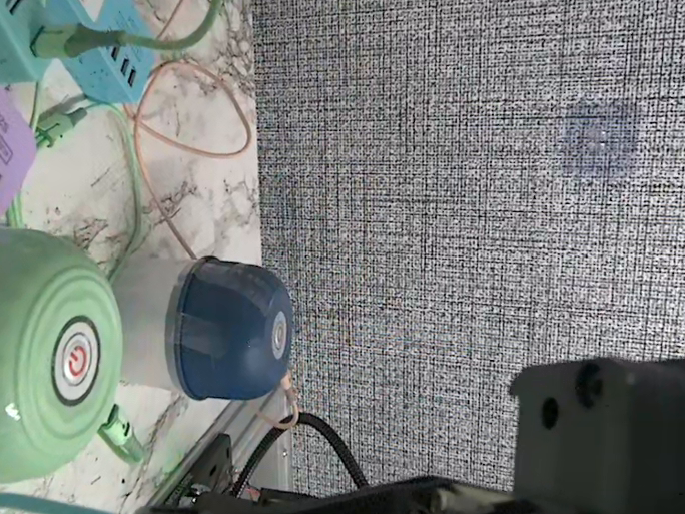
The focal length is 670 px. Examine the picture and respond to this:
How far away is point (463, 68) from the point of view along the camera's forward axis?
2.322 ft

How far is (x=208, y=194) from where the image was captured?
0.61 m

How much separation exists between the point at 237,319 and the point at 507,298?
42.9 centimetres

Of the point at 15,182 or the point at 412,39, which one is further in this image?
the point at 412,39

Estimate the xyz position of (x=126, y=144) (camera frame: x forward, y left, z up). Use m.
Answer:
(0.454, 0.154, 0.074)

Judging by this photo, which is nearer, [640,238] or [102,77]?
[102,77]

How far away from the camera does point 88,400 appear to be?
23.2 cm

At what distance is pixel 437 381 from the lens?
32.07 inches

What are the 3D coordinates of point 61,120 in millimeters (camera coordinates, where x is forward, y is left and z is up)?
(365, 163, 74)

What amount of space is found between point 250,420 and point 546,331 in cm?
32.7

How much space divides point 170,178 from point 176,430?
0.668 ft

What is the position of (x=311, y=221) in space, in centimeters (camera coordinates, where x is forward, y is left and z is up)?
(79.1, 4.1, 3.8)

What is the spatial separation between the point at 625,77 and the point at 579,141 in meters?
0.07

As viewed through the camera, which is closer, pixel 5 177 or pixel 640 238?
pixel 5 177

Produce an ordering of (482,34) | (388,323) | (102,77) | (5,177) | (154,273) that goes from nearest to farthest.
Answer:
(5,177) → (102,77) → (154,273) → (482,34) → (388,323)

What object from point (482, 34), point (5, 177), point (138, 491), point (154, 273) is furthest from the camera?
point (482, 34)

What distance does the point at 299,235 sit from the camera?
79.9cm

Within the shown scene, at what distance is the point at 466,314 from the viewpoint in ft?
2.57

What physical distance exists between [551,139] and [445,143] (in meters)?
0.10

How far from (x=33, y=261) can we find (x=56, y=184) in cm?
19.5

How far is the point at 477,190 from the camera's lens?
74.1 centimetres

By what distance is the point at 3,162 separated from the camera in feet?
0.95

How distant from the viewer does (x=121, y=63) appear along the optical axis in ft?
1.28
